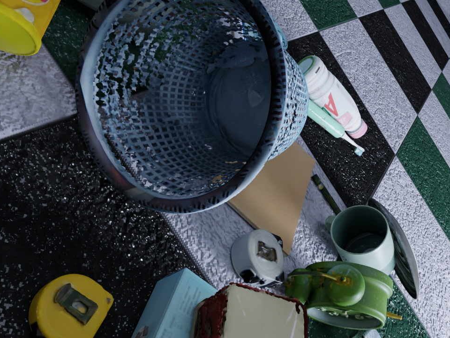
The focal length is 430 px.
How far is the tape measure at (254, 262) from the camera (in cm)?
52.5
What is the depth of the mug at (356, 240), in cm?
66.0
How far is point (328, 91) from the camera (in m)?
0.808
